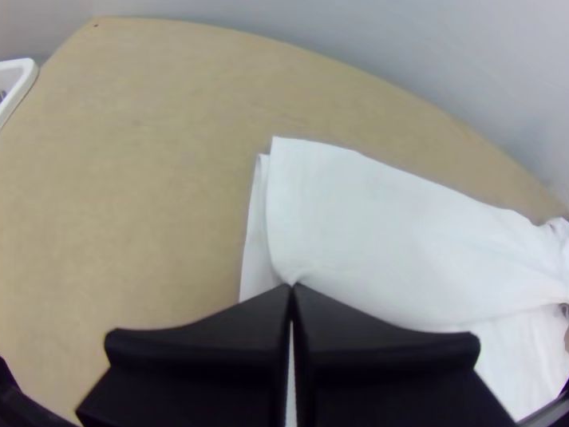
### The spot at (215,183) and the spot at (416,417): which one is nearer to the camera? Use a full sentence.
In this photo, of the spot at (215,183) and the spot at (416,417), the one closer to the camera is the spot at (416,417).

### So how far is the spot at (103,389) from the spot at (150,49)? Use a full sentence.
Measured point to point, the spot at (103,389) and the spot at (150,49) are 12.8 inches apart.

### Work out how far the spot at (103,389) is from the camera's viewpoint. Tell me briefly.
The depth of the spot at (103,389) is 1.4 inches.

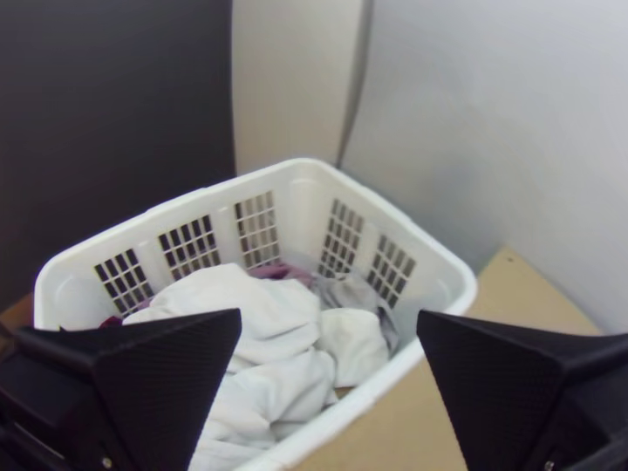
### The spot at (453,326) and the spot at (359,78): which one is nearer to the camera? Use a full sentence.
In this photo, of the spot at (453,326) and the spot at (359,78), the one closer to the camera is the spot at (453,326).

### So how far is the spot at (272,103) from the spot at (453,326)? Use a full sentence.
Measured point to point, the spot at (272,103) and the spot at (453,326) are 32.8 inches apart.

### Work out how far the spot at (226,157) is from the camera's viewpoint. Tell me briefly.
The depth of the spot at (226,157) is 42.9 inches.

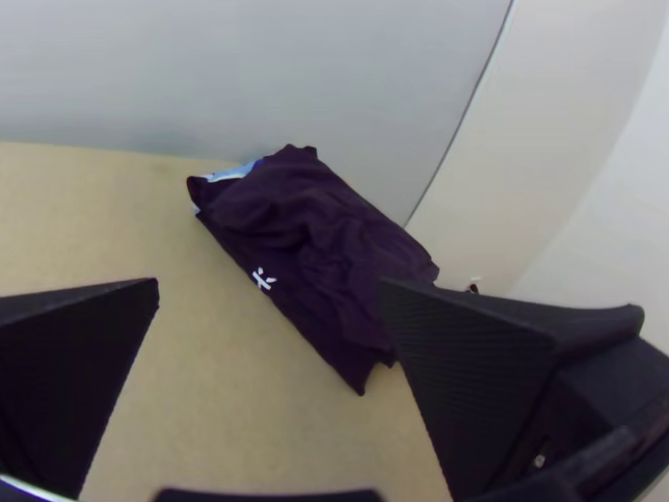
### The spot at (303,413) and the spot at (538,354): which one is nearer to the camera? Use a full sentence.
In this photo, of the spot at (303,413) and the spot at (538,354), the one closer to the camera is the spot at (538,354).

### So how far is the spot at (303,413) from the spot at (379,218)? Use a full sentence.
Measured point to point, the spot at (303,413) and the spot at (379,218) are 8.9 inches apart.

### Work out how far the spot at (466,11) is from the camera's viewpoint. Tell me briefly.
The depth of the spot at (466,11) is 21.2 inches.

